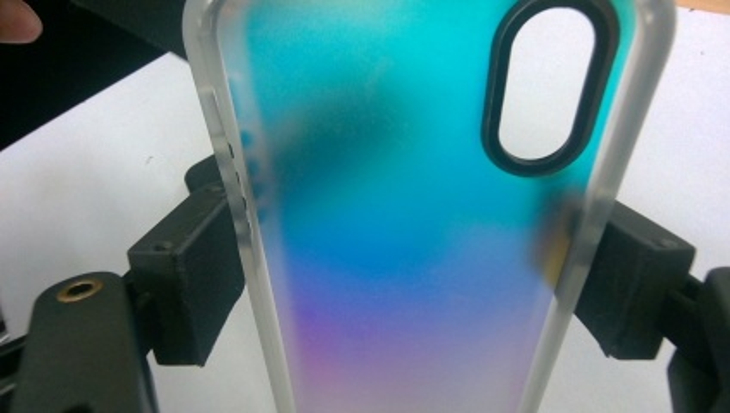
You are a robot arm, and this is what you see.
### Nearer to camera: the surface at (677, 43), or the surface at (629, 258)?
the surface at (629, 258)

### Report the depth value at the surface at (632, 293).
72 millimetres

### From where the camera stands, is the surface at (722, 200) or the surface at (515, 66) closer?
the surface at (722, 200)

